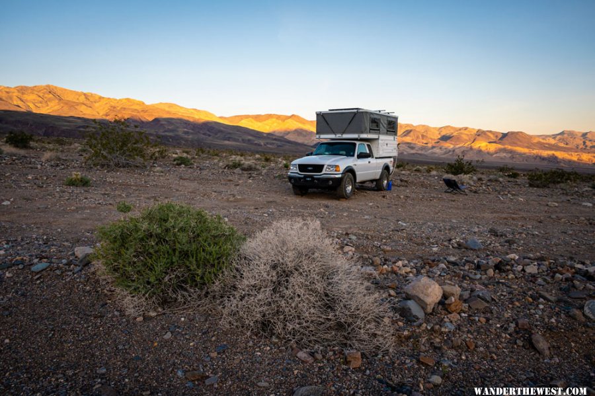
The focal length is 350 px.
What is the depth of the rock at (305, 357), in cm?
287.1
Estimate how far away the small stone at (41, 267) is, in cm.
409.0
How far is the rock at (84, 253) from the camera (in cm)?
441.0
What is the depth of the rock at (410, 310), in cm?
347.3
